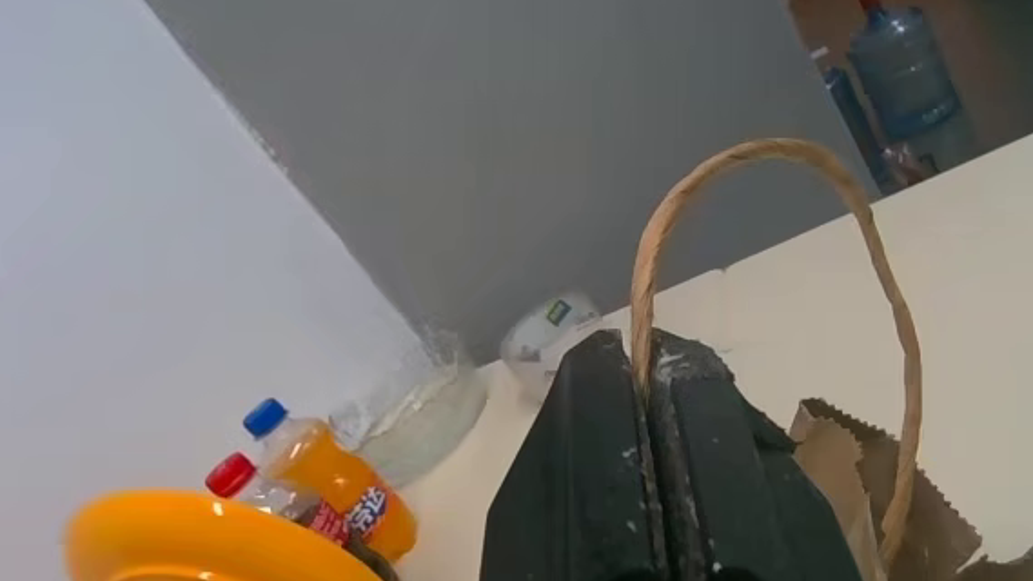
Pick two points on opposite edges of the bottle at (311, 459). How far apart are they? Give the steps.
True size ≈ 15.6 cm
Edge pixels: (247, 415), (414, 531)
Size in the image = sqrt((414 - 247)^2 + (531 - 415)^2) = 203 px
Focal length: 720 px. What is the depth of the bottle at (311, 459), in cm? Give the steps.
Distance from the camera = focal length * true size / size in the image = 720 * 15.6 / 203 = 55.3 cm
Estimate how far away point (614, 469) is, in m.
0.066
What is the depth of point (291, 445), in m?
0.508
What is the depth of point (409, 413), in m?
0.640
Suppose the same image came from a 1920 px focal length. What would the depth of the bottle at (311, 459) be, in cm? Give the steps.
Distance from the camera = focal length * true size / size in the image = 1920 * 15.6 / 203 = 147.5 cm
